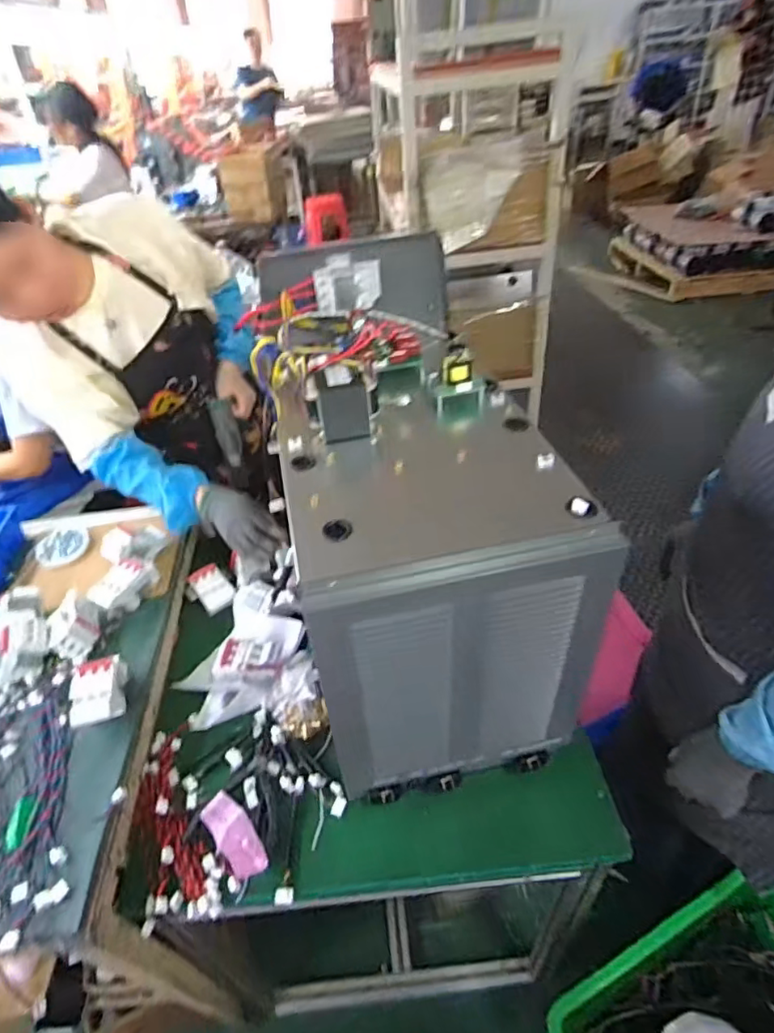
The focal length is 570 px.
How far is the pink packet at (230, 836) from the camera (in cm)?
74.8
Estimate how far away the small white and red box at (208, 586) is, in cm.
107.9
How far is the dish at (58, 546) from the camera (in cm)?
118.9
